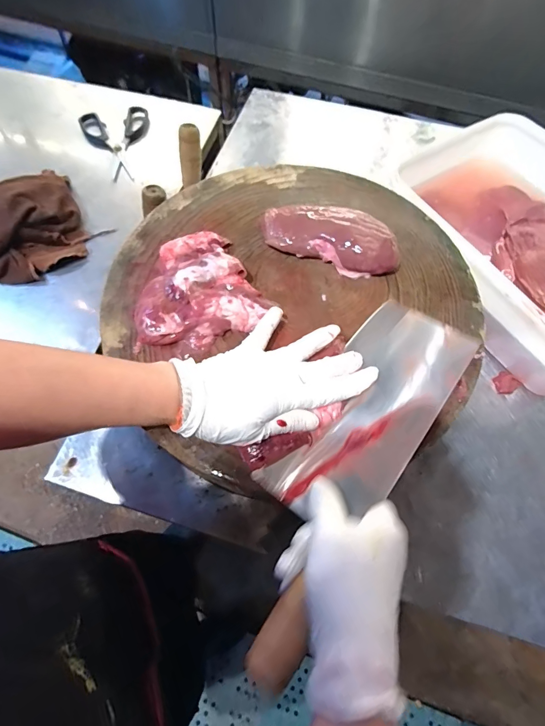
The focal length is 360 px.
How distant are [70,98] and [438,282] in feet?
2.556

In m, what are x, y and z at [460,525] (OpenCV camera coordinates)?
(0.209, 0.181, 0.407)

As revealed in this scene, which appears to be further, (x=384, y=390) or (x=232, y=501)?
(x=232, y=501)

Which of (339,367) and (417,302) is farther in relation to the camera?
(417,302)

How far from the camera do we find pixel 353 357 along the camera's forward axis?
345 millimetres

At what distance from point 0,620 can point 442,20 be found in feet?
6.054

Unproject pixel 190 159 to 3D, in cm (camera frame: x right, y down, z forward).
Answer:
(-12.6, -31.4, 56.3)

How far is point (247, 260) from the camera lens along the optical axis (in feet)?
1.389

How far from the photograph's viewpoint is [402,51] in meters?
1.361

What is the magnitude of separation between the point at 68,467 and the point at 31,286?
26.2cm

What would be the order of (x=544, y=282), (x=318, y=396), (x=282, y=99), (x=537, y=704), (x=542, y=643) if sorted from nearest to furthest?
(x=318, y=396) < (x=542, y=643) < (x=544, y=282) < (x=282, y=99) < (x=537, y=704)

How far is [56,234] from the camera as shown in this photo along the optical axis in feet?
1.727

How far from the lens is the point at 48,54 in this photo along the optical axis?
197.7 centimetres

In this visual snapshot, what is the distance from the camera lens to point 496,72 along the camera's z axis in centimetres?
137.7

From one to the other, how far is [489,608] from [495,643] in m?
0.848

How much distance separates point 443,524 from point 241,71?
1347mm

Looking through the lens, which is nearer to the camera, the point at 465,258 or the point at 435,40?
the point at 465,258

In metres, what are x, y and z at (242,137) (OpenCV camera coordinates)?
(-0.056, -0.419, 0.678)

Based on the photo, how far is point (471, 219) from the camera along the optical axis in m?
0.532

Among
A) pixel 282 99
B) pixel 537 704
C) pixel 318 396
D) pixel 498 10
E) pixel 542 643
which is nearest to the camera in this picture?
pixel 318 396

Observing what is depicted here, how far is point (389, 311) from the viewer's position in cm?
38.3

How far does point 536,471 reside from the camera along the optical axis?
0.430m

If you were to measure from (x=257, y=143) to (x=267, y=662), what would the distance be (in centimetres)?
75.1
